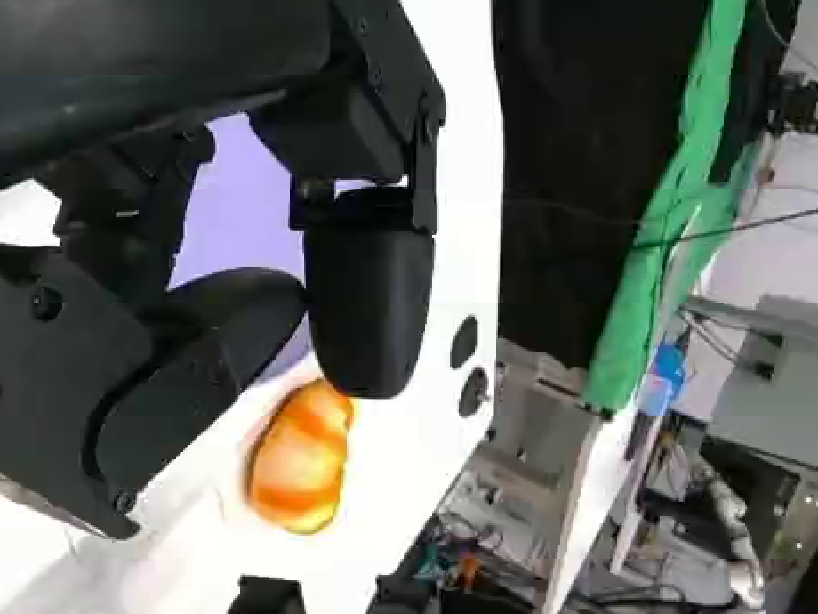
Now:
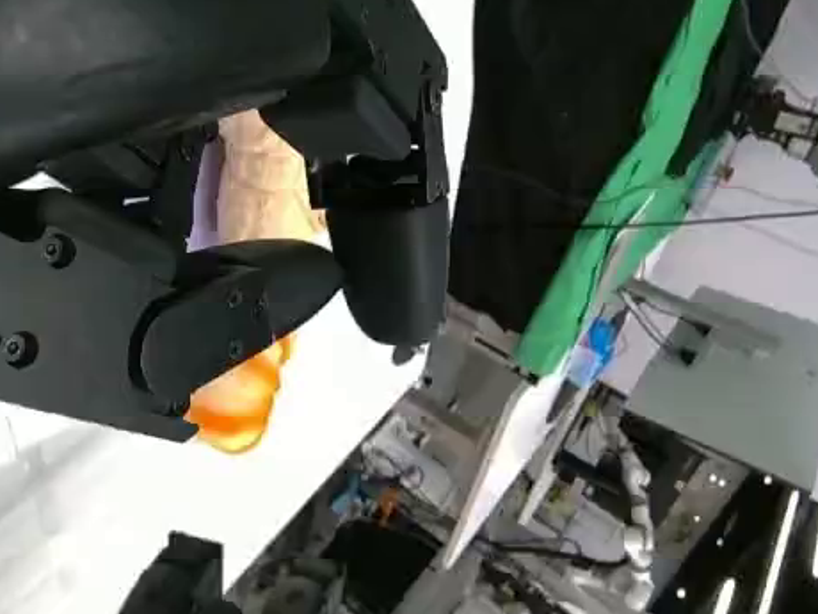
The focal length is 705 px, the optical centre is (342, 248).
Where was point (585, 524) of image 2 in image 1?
[681, 565]
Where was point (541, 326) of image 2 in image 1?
[606, 358]
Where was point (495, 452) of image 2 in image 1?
[578, 500]
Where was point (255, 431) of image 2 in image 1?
[327, 507]
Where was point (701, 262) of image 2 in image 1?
[758, 270]
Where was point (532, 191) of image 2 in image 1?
[575, 217]
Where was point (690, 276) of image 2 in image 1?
[749, 286]
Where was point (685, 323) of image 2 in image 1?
[755, 335]
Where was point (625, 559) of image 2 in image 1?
[734, 600]
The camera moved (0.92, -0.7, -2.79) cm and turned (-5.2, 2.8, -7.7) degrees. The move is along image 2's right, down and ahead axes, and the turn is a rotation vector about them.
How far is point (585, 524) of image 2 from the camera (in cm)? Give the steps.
In image 1: (681, 565)
Lens distortion: small
Without the rotation = (681, 565) rotated by (5.2, -2.8, 7.7) degrees = (590, 523)
Parallax in x = 590 - 585 = 5 px, too small to triangulate
Depth ≈ 222.7 cm
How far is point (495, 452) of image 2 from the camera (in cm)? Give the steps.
In image 1: (578, 500)
Lens distortion: small
Without the rotation = (578, 500) rotated by (5.2, -2.8, 7.7) degrees = (504, 453)
Parallax in x = 504 - 495 = 9 px, too small to triangulate
Depth ≈ 100.7 cm
